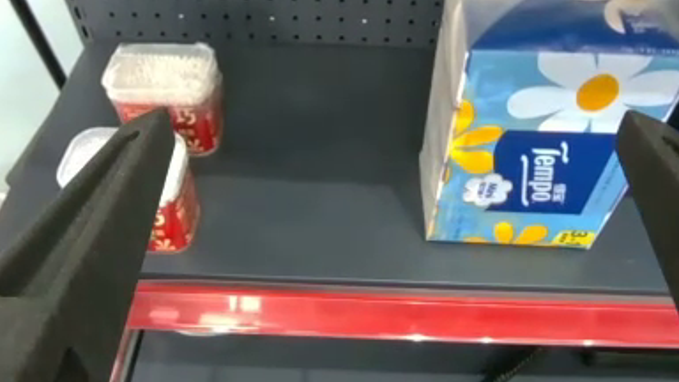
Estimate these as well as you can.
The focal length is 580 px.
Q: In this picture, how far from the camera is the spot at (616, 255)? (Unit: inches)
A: 18.9 in.
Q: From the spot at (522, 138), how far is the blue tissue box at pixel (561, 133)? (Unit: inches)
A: 1.0 in.
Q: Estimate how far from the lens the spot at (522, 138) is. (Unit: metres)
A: 0.377 m.
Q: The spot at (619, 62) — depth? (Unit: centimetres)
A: 33.0 cm.
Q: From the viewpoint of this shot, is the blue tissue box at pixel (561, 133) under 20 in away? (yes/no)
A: Yes.
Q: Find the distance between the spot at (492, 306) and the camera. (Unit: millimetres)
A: 462 mm.
